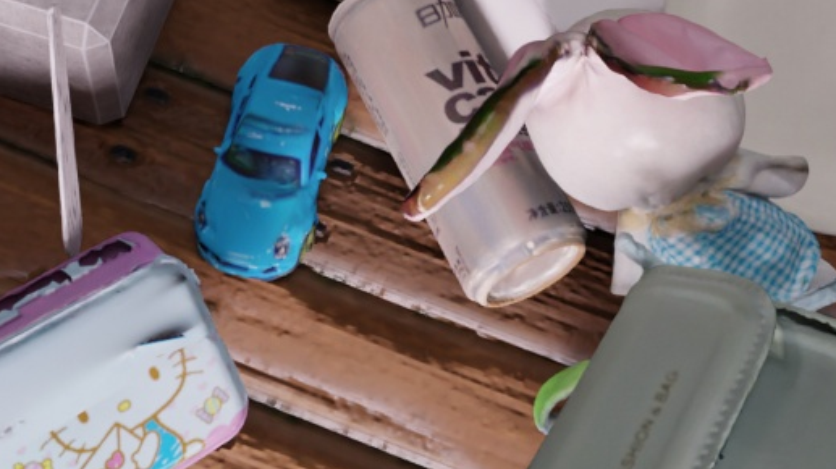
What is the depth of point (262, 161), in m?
0.58
